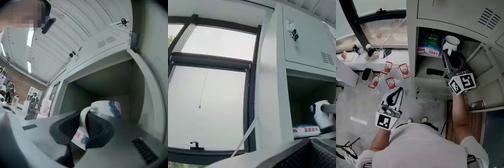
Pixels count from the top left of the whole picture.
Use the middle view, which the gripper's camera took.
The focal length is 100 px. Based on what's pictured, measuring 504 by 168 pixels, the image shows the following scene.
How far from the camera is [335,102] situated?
34.5 centimetres

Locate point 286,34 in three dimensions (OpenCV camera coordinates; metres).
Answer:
(0.121, -0.201, 0.389)

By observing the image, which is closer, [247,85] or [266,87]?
[266,87]

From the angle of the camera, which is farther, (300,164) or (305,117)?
(305,117)

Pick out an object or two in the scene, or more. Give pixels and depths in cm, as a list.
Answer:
- cup (321, 115): 28.8 cm

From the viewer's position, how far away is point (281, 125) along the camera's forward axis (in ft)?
0.744

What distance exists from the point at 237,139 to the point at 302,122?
543 mm

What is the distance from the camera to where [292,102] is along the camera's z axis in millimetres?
672

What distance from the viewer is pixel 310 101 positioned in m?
0.548

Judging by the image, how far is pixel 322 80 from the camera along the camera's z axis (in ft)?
1.227

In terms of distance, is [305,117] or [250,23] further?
[250,23]

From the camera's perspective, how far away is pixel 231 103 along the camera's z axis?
99.1 cm

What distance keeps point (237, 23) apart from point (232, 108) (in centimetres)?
117.0

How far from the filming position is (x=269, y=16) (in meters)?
1.239

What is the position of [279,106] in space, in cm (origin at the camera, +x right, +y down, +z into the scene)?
(6.3, 5.5, 24.9)

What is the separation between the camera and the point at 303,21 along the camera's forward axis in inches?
18.45

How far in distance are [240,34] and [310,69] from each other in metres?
1.342

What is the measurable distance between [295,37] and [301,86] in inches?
8.28
